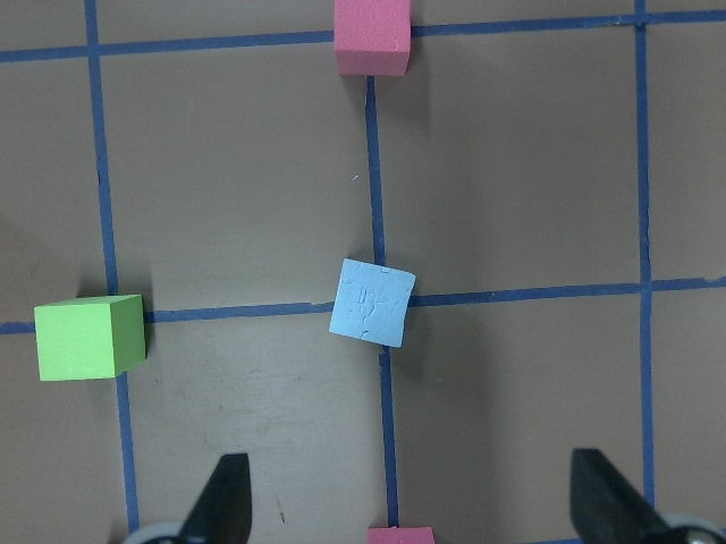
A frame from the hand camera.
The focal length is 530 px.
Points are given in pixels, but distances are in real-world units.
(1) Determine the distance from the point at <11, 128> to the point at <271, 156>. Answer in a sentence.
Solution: The direct distance between the point at <11, 128> and the point at <271, 156> works out to 231 millimetres.
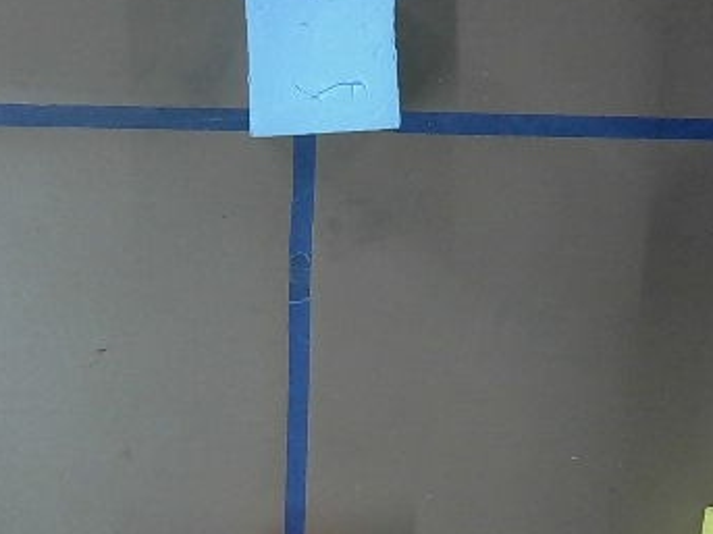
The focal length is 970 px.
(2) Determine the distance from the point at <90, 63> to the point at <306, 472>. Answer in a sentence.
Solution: The direct distance between the point at <90, 63> and the point at <306, 472> works out to 218 millimetres.
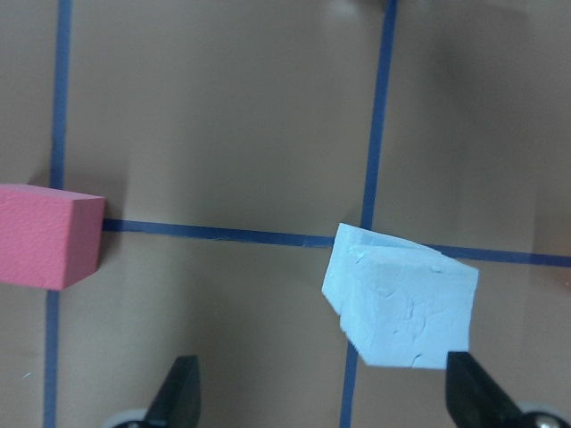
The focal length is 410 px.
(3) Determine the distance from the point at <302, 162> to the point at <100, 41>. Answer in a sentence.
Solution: The direct distance between the point at <302, 162> and the point at <100, 41> works out to 179 millimetres.
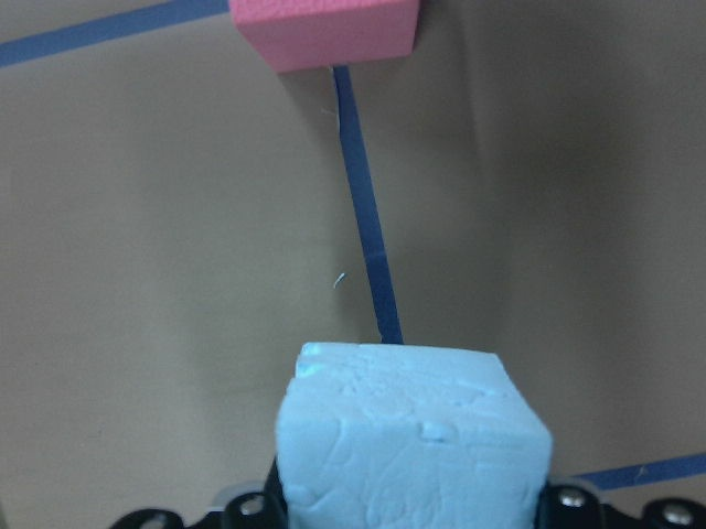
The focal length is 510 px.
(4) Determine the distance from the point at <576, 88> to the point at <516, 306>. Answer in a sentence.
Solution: The direct distance between the point at <576, 88> and the point at <516, 306> works out to 96 millimetres.
